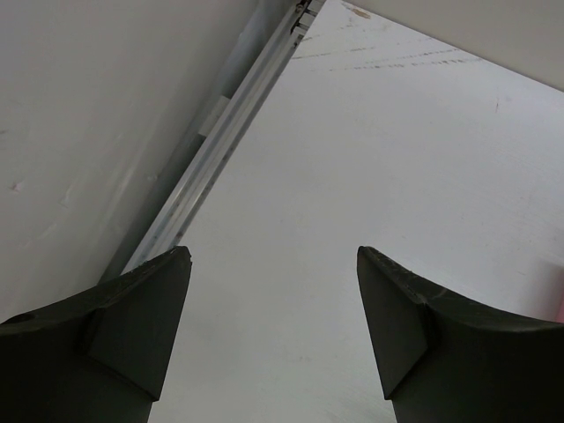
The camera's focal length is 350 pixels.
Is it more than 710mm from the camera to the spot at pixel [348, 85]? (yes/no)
no
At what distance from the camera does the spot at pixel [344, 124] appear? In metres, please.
roughly 0.473m
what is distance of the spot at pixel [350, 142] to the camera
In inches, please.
roughly 18.4in
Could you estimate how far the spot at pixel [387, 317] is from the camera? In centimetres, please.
roughly 10.6cm
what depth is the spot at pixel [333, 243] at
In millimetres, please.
roughly 432mm
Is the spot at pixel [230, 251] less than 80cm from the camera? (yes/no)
yes
